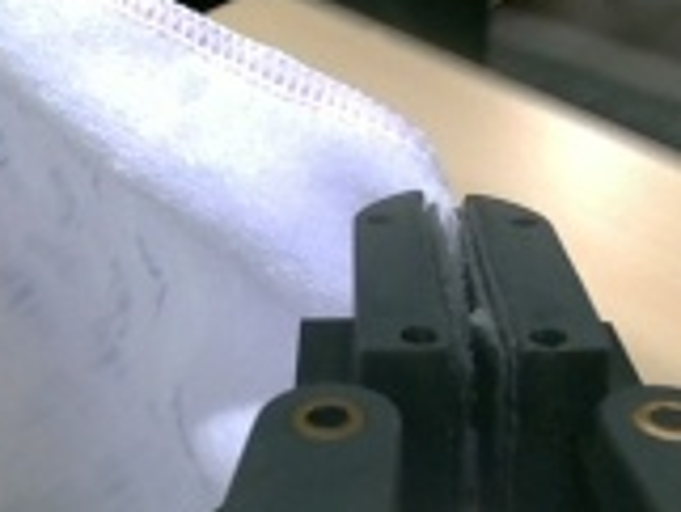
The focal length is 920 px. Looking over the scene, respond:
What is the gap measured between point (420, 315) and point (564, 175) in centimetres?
47.3

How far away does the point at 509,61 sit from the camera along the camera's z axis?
6.109 ft

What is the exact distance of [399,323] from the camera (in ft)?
0.269

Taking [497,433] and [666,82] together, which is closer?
[497,433]

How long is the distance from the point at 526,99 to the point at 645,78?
1267 mm

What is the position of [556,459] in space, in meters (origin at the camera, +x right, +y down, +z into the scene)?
(0.018, 0.017, 0.078)

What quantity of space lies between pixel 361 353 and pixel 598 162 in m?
0.490

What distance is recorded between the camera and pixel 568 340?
78 mm

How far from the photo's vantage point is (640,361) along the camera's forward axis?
16.65 inches

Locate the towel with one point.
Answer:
[82, 213]

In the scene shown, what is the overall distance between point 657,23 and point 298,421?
201.6cm

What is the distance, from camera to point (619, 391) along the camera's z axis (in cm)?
7.8

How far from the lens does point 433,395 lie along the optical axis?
0.079m

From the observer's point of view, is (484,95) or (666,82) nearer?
(484,95)

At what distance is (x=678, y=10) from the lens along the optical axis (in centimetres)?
192.9

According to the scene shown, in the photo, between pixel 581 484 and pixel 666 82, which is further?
pixel 666 82

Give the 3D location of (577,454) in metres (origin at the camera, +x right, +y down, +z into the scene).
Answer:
(0.020, 0.016, 0.077)

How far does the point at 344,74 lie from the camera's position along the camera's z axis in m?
0.654
